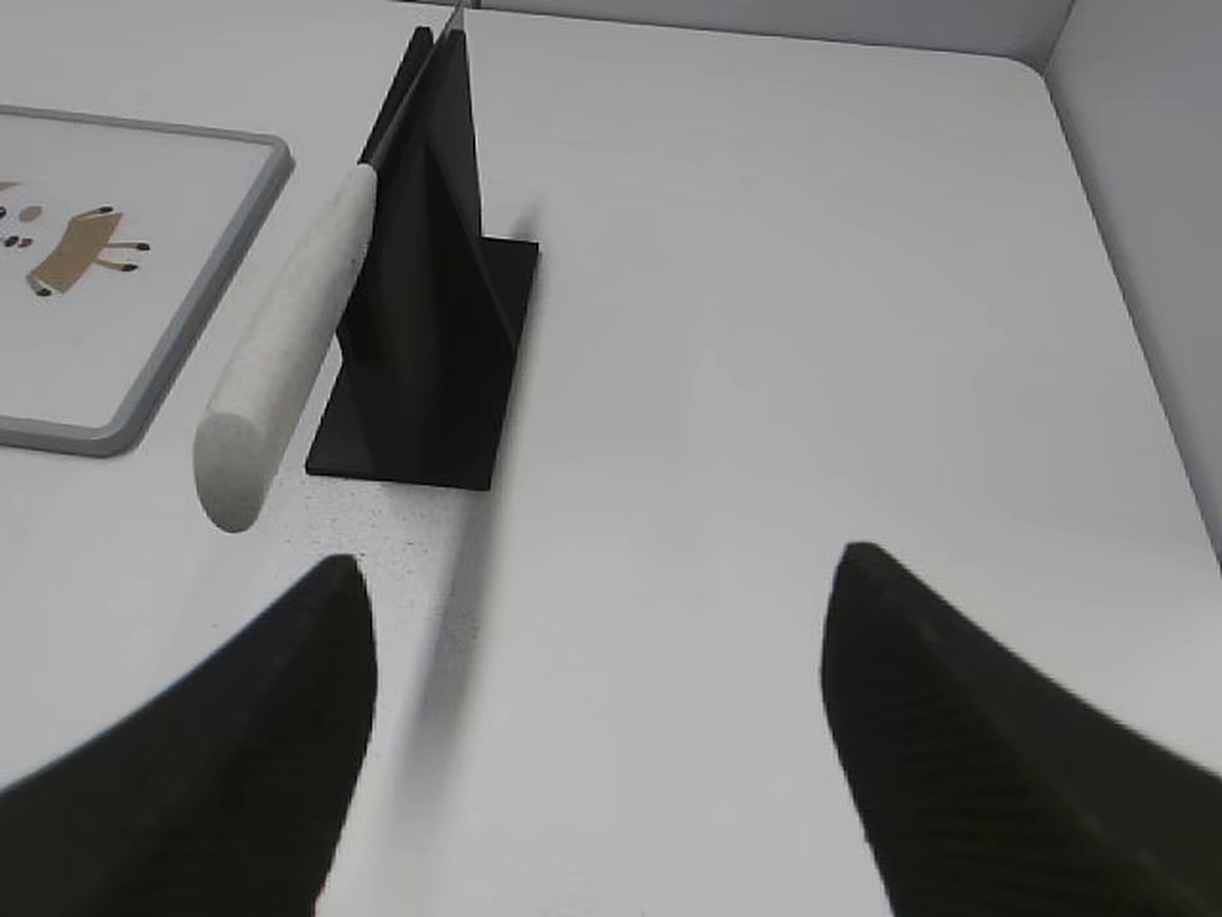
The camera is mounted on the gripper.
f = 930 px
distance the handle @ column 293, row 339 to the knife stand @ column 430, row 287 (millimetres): 136
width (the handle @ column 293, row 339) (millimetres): 23
